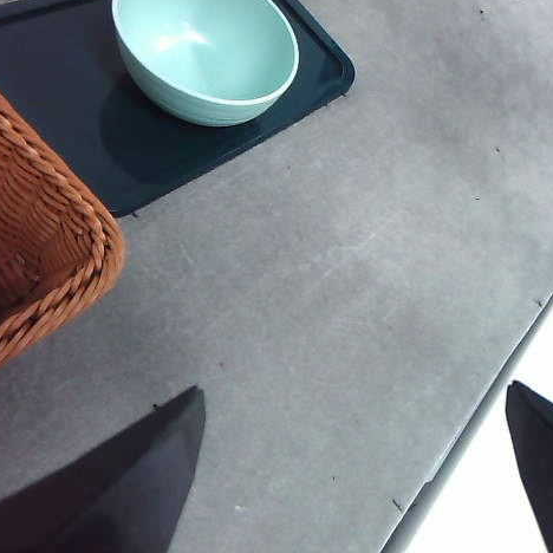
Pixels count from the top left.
1. Camera view: the bowl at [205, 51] left or right of the gripper?
left
2. distance from fingertips to the basket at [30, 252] in millimeters? Roughly is fine.
~246 millimeters
3. Still short of the bowl after the jaws advance 500 millimeters straight ahead?
no
4. Homework: given the wrist camera view, must the robot's hand move up or down to point directly at the bowl?
up
